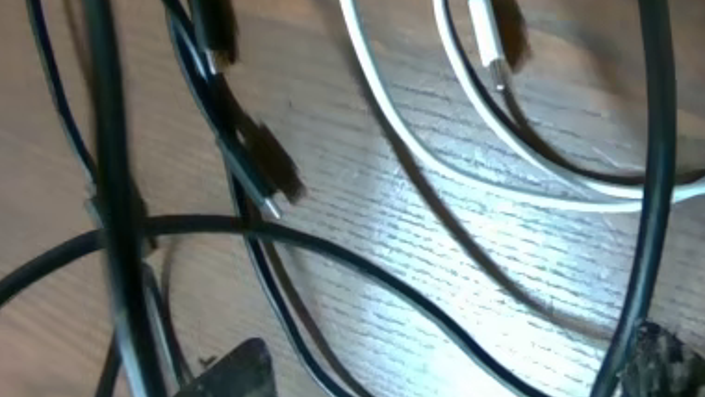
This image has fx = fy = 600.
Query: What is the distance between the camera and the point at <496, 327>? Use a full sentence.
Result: The point at <496, 327> appears at a camera distance of 18.4 cm.
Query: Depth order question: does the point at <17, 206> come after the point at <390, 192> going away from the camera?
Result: Yep
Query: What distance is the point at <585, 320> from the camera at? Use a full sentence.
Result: The point at <585, 320> is at a depth of 16.9 cm.
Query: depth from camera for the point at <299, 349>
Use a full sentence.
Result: Looking through the camera, the point at <299, 349> is about 22.5 cm away.
